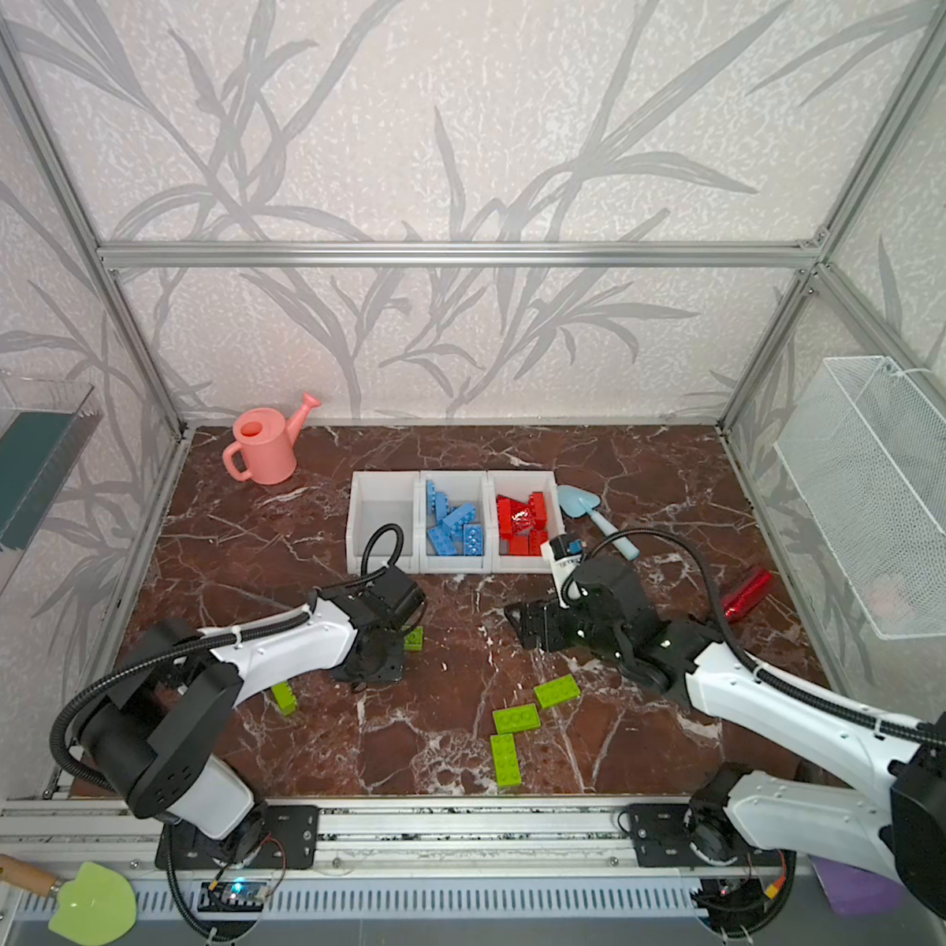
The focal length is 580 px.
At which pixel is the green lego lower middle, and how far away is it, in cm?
(514, 718), 83.9 cm
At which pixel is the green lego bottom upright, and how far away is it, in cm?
(508, 767), 79.3 cm
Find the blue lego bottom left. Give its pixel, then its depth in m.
(445, 541), 1.025 m
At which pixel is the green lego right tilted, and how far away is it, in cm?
(556, 691), 86.8 cm
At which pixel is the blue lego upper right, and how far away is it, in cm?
(471, 538), 99.9 cm
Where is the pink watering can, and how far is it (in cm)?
(263, 451), 106.7 cm
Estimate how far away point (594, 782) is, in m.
0.796
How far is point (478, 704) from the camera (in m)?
0.865
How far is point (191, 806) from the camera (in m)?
0.548
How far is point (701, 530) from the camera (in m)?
1.060
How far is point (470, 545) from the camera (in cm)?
99.9
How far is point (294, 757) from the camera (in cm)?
81.8
